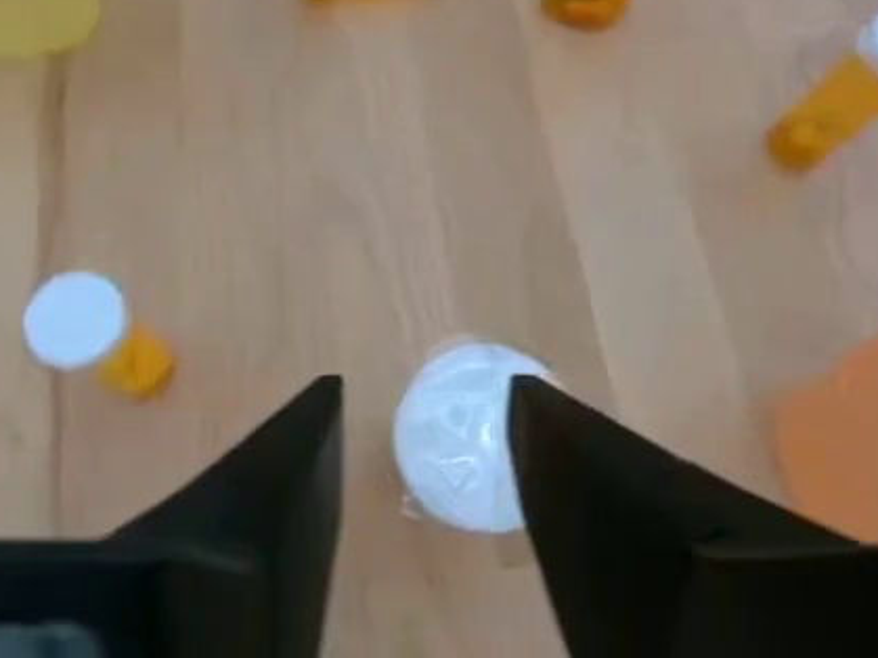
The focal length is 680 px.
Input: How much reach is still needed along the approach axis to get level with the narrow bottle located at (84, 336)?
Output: 6.2 centimetres.
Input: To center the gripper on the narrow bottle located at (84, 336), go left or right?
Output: Left.
